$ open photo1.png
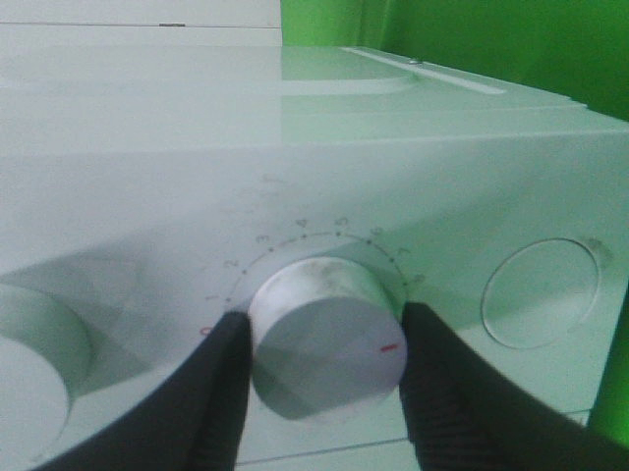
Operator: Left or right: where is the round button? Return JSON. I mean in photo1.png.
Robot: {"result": "right"}
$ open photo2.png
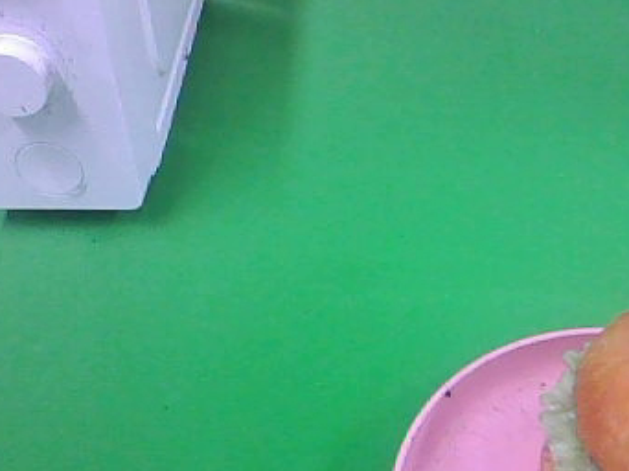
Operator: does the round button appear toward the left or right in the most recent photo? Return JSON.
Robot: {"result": "left"}
